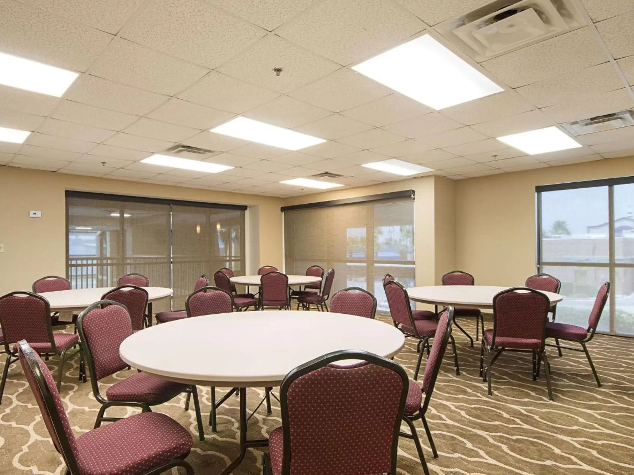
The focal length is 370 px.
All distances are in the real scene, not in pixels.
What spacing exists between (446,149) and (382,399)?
4.42 metres

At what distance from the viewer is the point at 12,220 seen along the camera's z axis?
552 cm

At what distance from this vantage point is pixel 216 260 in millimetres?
8440

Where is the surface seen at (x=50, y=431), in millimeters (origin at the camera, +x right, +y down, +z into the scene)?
(-946, 687, 1276)

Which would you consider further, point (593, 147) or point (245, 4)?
point (593, 147)

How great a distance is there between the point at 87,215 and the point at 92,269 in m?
0.97

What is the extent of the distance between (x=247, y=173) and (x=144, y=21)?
427cm

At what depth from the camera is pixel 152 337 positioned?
6.62ft

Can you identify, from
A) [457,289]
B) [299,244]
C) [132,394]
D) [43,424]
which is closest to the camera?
[132,394]

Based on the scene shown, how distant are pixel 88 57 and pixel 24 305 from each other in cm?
198

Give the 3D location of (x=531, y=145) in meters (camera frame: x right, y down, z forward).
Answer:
(2.75, -1.17, 4.94)

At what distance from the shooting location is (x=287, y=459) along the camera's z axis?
1165 millimetres

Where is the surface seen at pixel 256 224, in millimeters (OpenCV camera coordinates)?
(-1471, -298, 8992)

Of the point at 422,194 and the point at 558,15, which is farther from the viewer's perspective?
the point at 422,194

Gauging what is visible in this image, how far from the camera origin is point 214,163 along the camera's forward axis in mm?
5549

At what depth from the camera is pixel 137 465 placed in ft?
4.37

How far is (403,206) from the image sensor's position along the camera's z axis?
7286 mm

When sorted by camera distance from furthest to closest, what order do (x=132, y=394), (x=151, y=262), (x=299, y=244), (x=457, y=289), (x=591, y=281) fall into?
(x=299, y=244), (x=151, y=262), (x=591, y=281), (x=457, y=289), (x=132, y=394)

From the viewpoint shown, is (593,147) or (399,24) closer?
(399,24)

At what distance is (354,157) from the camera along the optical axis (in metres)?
5.36

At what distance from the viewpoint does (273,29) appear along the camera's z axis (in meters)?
2.18

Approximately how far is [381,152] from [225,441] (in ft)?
12.9

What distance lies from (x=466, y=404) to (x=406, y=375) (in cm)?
237
